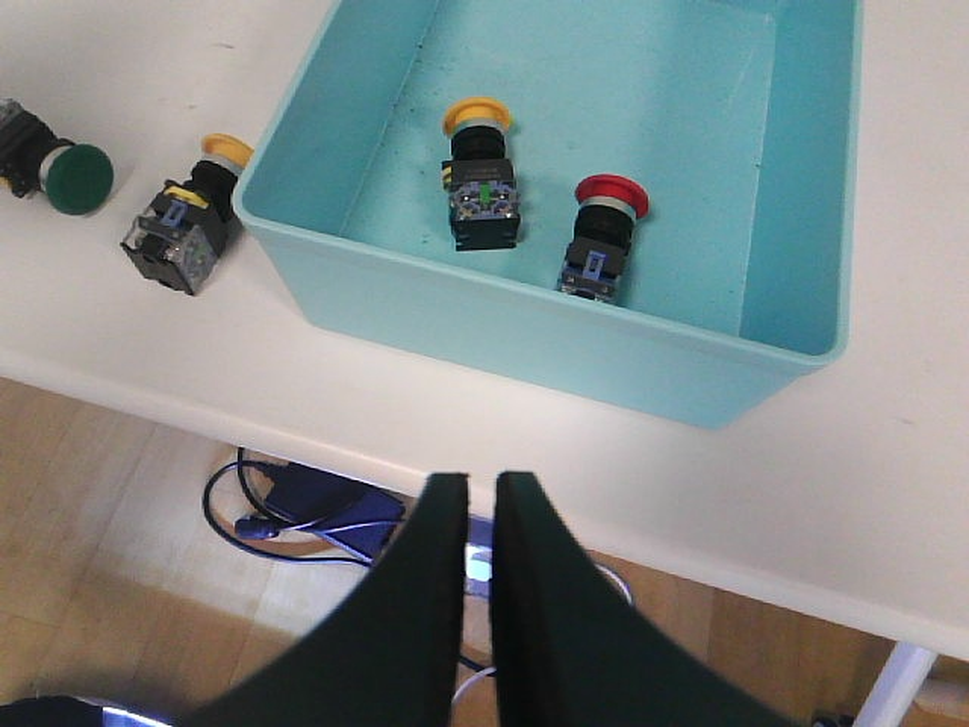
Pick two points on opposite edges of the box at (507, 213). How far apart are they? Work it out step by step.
True size ~ 24.1 cm
Edges: (239, 213), (850, 213)
Apparent size = 850 - 239 = 611 px
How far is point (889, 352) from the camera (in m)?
0.390
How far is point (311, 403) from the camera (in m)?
0.364
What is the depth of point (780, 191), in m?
0.383
